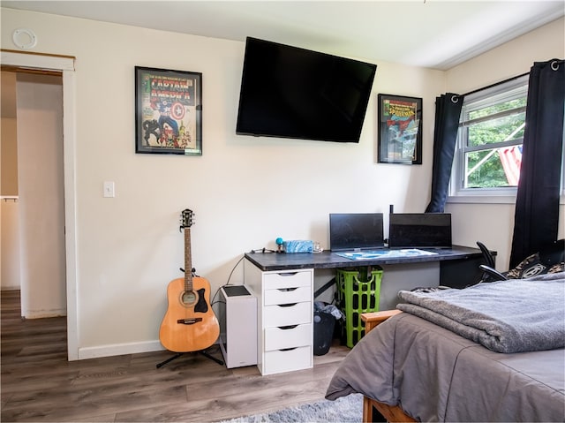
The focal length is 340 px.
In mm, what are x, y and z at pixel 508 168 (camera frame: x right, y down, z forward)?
(1873, -359, 2838)

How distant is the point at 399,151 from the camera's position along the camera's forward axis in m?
3.25

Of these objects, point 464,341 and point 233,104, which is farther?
point 233,104

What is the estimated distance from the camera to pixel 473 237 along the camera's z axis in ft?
10.2

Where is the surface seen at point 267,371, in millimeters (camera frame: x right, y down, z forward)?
(-102, 1059, 2266)

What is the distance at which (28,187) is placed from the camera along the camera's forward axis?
3352mm

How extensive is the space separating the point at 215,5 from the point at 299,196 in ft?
5.03

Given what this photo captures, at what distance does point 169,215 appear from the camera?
2.63 meters

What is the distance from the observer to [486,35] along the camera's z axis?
269 cm

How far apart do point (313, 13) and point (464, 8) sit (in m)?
1.00

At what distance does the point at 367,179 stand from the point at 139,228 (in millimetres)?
2006

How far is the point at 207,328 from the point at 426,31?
2.71 meters

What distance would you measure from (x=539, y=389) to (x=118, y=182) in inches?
102

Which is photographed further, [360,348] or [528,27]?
[528,27]

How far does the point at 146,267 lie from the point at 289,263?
1117 mm

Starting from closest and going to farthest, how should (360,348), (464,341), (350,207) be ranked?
1. (464,341)
2. (360,348)
3. (350,207)

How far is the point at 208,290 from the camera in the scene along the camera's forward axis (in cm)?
251

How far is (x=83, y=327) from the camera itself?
98.0 inches

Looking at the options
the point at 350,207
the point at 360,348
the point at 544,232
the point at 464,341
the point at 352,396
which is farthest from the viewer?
the point at 350,207

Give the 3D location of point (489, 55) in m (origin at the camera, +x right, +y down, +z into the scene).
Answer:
(1.78, -1.34, 2.94)

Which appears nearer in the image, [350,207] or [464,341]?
[464,341]

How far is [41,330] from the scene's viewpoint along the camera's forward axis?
303cm

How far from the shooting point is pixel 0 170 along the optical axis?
4.77 meters
